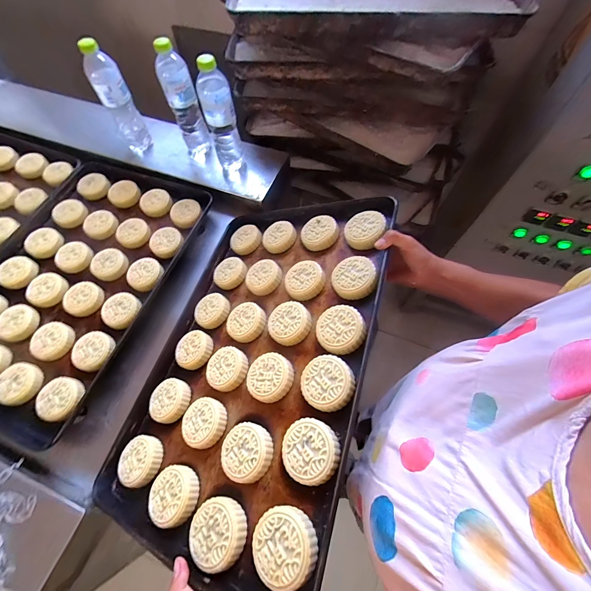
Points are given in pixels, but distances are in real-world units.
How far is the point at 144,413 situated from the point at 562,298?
608 mm

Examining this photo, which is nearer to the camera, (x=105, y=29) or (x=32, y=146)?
(x=32, y=146)

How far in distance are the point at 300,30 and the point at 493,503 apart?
0.80 m

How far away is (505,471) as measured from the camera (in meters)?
0.22

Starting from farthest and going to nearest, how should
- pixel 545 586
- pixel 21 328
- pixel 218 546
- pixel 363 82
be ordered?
pixel 363 82 > pixel 21 328 > pixel 218 546 > pixel 545 586

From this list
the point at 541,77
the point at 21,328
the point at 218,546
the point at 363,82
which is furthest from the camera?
the point at 541,77

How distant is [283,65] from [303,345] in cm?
62.1

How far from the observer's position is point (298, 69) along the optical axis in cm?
65.1

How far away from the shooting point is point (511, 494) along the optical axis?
0.21m

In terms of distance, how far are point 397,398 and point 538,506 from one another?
17.8 centimetres

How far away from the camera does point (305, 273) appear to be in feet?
1.67

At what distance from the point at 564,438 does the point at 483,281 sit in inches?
11.61

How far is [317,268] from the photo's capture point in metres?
0.51

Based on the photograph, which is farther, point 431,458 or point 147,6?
point 147,6

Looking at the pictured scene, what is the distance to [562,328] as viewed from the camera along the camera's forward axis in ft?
0.80

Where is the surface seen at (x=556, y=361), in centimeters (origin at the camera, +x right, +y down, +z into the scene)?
(20.5, 5.2, 22.8)

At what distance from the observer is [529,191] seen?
0.74m

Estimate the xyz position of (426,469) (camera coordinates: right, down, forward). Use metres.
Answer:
(0.121, 0.161, 0.267)

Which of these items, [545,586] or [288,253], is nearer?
[545,586]

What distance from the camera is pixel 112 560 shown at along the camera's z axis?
0.63m

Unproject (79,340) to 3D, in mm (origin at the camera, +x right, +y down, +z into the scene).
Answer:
(-414, 87, 554)

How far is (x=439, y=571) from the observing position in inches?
8.07

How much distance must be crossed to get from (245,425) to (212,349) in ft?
0.58
